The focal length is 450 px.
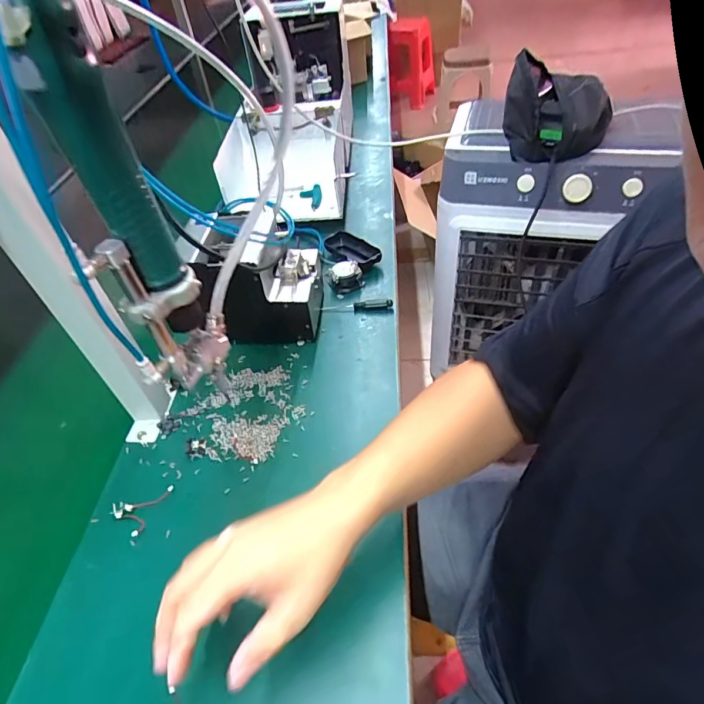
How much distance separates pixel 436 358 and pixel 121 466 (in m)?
0.672

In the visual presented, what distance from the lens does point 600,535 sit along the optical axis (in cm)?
29.1

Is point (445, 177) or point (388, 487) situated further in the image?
point (445, 177)

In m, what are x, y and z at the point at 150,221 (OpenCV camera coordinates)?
(-0.128, -0.083, 0.285)

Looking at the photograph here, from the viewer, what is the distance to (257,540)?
0.329 meters

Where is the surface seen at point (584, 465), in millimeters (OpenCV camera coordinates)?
(158, 77, 306)

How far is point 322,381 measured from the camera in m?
0.606

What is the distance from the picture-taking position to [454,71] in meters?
2.217

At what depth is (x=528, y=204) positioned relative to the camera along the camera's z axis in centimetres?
69.4

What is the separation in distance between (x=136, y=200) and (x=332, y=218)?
2.051 ft

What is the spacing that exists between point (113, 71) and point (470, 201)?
1.639 m

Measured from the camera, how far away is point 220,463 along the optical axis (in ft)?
1.760

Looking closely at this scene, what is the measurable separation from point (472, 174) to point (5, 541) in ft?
2.641

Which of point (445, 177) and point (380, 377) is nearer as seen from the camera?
point (380, 377)

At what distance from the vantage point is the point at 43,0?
194 mm

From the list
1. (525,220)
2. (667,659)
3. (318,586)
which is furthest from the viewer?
(525,220)

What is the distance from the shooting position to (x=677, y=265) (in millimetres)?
259

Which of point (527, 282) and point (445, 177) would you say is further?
point (527, 282)

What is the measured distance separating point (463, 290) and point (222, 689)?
0.695m

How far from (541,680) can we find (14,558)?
0.581 meters

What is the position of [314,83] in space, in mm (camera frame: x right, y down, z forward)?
(-76, -538, 905)

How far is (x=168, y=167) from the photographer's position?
115.0cm

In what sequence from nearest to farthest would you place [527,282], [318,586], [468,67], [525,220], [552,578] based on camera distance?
[318,586] → [552,578] → [525,220] → [527,282] → [468,67]
